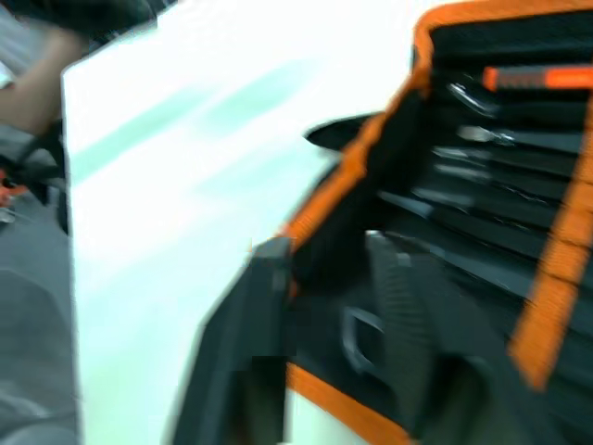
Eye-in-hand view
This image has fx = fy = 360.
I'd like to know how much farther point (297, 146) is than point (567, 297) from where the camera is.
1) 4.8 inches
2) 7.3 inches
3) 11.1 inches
1) 4.8 inches
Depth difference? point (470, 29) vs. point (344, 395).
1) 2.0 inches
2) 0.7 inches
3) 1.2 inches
1) 2.0 inches
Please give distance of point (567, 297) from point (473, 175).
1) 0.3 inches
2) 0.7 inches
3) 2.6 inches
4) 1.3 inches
3) 2.6 inches
